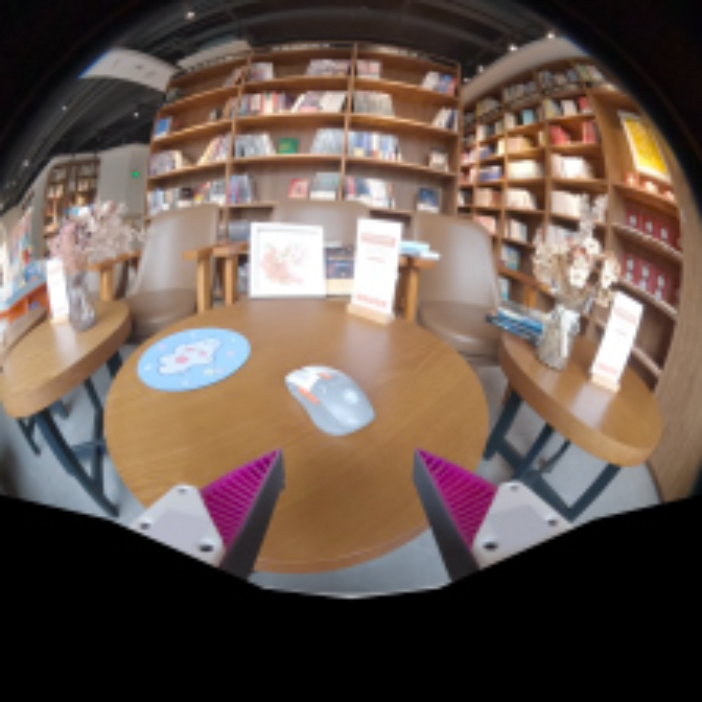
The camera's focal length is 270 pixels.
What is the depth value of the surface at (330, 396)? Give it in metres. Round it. 0.30 m or so.
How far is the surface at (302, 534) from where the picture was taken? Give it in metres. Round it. Maybe 0.18 m.
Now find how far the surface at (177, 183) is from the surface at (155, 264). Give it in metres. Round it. Around 1.38 m.
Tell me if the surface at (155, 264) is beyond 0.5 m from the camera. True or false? true
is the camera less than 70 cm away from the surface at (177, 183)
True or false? false
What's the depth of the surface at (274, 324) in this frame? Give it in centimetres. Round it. Its depth is about 53 cm.
